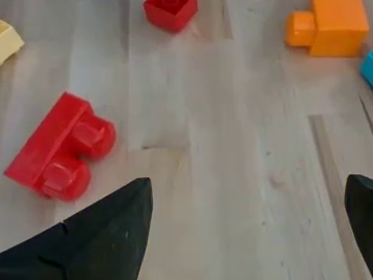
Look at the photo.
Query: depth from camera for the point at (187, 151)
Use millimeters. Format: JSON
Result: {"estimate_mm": 239}
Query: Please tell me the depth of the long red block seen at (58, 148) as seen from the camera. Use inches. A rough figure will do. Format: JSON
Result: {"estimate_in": 9}
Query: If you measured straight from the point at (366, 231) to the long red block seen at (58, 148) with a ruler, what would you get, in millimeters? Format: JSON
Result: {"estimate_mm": 180}
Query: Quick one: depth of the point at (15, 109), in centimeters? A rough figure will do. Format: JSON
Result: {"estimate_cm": 27}
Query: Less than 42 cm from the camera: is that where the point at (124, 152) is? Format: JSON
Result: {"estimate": true}
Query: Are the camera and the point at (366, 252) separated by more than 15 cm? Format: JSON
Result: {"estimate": false}
